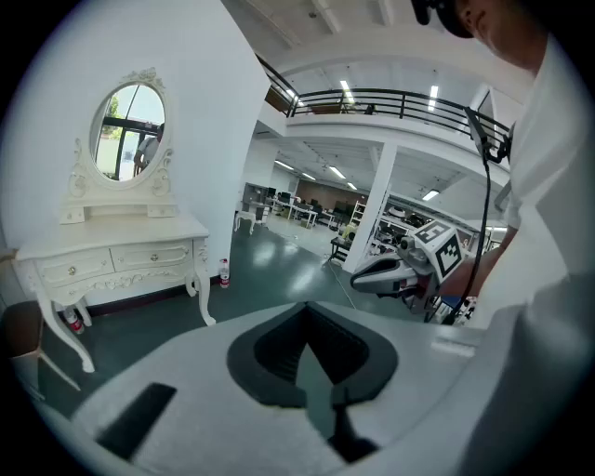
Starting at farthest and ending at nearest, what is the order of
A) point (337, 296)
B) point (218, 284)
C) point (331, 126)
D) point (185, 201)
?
point (331, 126)
point (337, 296)
point (218, 284)
point (185, 201)

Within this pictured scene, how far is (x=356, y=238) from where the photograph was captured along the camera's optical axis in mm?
2360

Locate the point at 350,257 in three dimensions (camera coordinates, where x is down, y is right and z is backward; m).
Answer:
(0.380, 0.905, -2.434)

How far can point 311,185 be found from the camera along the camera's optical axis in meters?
5.927

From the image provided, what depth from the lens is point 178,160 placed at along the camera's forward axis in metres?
0.745

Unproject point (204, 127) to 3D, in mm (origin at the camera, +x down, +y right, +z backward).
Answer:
(-829, -718, -785)

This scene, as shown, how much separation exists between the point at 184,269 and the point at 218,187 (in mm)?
766

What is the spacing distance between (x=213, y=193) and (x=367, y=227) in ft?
7.318

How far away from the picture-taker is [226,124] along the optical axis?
90.2 cm

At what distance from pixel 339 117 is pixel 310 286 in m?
3.377

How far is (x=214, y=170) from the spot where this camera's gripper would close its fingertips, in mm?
1306

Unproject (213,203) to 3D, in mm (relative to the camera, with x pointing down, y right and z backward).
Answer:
(-299, -762, -1111)

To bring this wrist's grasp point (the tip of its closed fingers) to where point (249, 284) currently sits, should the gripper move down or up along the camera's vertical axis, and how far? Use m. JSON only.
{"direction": "down", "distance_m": 0.499}

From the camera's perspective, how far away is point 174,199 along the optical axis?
82.0cm

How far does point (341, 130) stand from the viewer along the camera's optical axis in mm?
2549

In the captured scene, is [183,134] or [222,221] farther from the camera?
[222,221]

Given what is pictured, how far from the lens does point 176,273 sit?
62.2 cm

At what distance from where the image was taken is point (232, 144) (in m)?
1.042

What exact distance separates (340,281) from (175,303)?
2.092 m

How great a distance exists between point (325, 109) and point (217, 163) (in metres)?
3.247

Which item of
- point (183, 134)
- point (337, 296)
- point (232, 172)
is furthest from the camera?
point (337, 296)

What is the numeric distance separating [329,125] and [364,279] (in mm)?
3592

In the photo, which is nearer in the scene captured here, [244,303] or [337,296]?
[244,303]

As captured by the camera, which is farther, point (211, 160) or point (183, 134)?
point (211, 160)

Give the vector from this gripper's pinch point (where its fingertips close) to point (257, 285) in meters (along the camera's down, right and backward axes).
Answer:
(0.520, -0.495, -1.446)

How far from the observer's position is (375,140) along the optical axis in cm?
226.7

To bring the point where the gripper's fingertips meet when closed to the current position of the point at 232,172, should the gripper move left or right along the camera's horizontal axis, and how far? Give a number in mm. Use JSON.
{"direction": "left", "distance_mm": 625}
